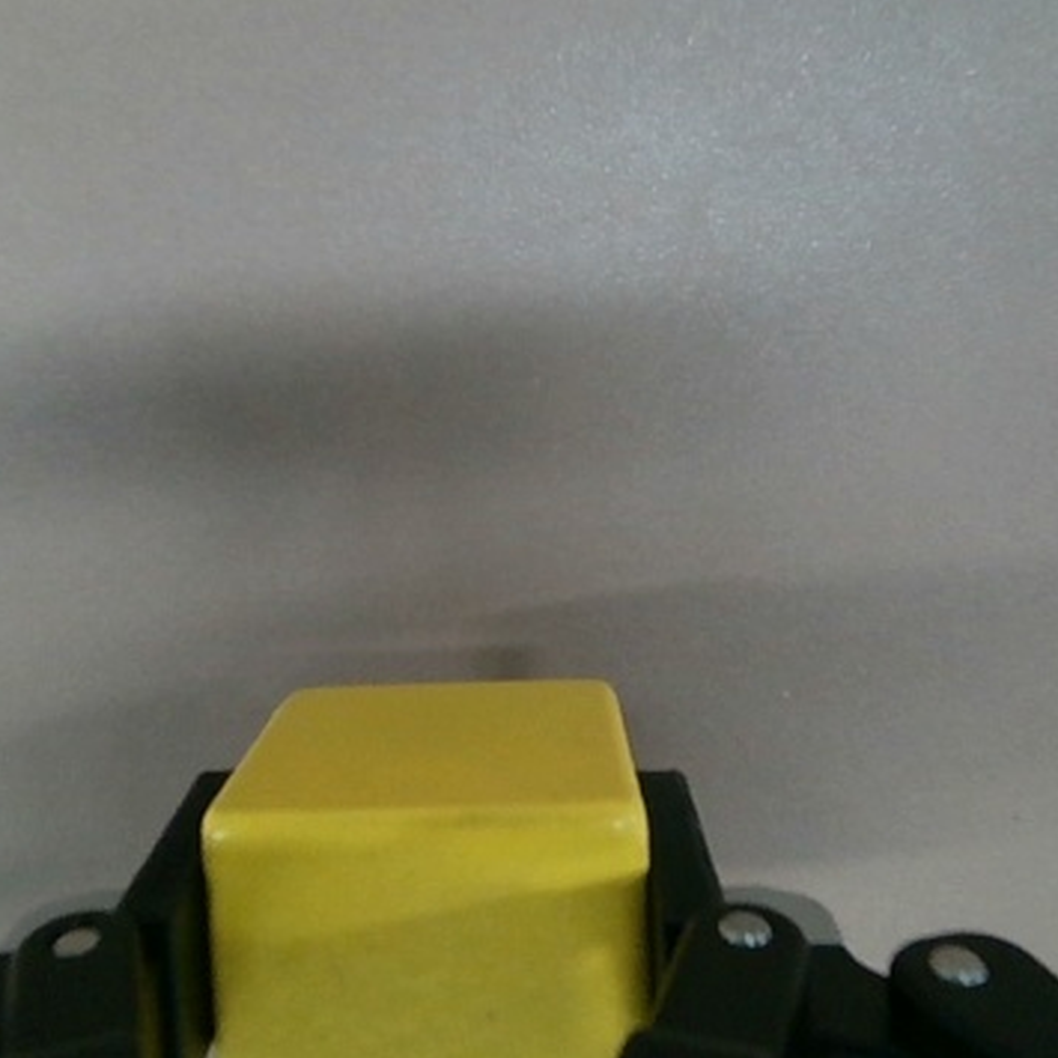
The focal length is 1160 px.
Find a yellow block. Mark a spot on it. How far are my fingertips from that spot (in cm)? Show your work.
Where the fingertips would meet: at (440, 827), depth ≈ 16.4 cm
Yellow block: at (427, 850), depth ≈ 12.5 cm
Ahead = object depth - fingertip depth = 12.5 - 16.4 = -3.9 cm
Right of the fingertips ≈ 0.1 cm
Down from the fingertips ≈ -1.2 cm
Total distance = √(ahead² + right² + down²) = √((-3.9)² + 0.1² + (-1.2)²) = 4.1 cm
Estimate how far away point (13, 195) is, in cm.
19.7
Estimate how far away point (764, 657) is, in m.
0.203
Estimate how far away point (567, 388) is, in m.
0.199
